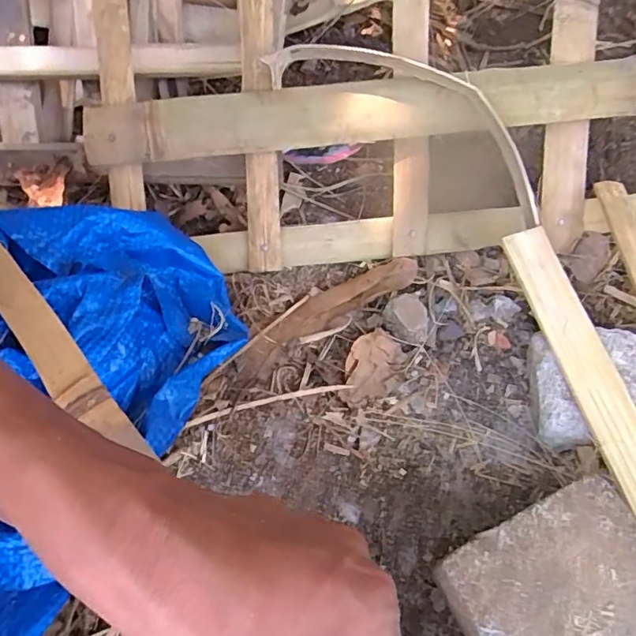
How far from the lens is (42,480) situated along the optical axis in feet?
0.525

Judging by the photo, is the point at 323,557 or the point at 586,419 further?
the point at 586,419

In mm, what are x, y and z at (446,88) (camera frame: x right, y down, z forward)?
(90, -160, 369)

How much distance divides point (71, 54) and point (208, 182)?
143 millimetres

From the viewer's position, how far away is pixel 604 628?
0.243 metres

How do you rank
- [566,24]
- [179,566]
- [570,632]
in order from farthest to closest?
[566,24] > [570,632] > [179,566]

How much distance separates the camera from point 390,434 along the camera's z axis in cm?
35.7

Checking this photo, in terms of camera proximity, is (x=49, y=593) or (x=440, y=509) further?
(x=440, y=509)

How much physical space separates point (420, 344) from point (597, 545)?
166 mm

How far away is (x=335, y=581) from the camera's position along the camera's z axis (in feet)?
0.610

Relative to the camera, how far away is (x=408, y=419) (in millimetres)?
365

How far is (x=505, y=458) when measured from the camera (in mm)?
348

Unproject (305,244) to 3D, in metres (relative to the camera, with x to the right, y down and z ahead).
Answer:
(-0.010, -0.057, 0.411)

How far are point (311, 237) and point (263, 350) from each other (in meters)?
0.097

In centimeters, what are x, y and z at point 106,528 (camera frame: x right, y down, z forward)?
(-6.4, 6.4, 16.0)

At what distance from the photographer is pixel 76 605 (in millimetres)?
313

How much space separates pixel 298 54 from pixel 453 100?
0.373 feet

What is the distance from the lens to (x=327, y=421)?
0.359 meters

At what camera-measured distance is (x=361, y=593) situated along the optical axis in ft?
0.619

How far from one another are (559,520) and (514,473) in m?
0.073

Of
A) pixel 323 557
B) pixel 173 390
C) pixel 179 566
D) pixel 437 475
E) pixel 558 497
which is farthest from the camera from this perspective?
pixel 437 475

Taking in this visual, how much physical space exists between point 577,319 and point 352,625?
24.1 centimetres
